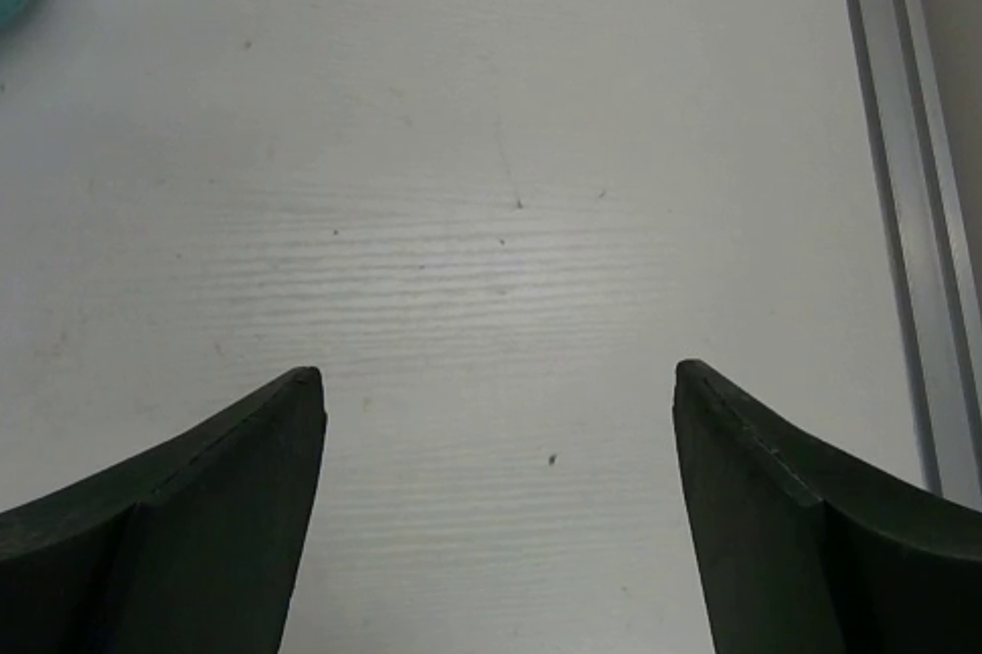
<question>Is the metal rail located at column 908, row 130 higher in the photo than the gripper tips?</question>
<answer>Yes.</answer>
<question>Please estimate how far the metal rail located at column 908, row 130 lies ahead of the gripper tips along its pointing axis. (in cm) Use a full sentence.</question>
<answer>Only counting the approach direction, the metal rail located at column 908, row 130 is forward of the fingertip plane by 23.1 centimeters.</answer>
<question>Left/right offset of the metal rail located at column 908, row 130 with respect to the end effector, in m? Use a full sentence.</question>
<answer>The side offset from the fingertips to the metal rail located at column 908, row 130 works out to 0.198 meters to the right.</answer>
